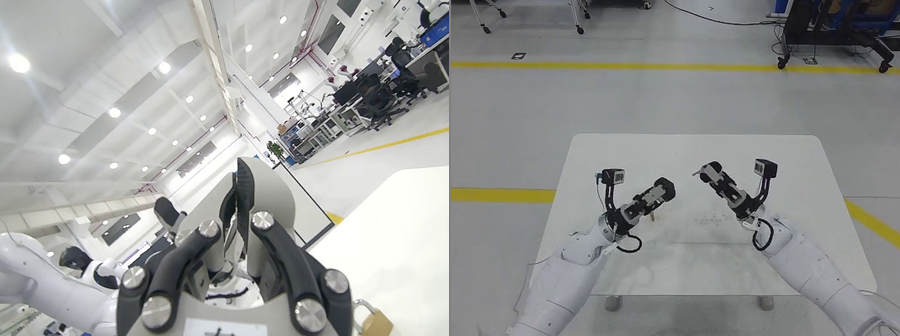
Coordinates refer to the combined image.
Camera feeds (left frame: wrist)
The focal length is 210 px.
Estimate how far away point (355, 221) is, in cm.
53.2
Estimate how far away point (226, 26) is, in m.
4.302
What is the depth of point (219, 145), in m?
7.394
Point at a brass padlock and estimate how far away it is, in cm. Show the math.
Position in the image: (374, 328)
Endpoints: (357, 334), (381, 311)
Size in the image = √((381 - 357)² + (334 - 311)²) = 33 px
Real size ≈ 4.3 cm
Distance from the camera = focal length × real size / size in the image = 210 × 4.3 / 33 = 27.4 cm
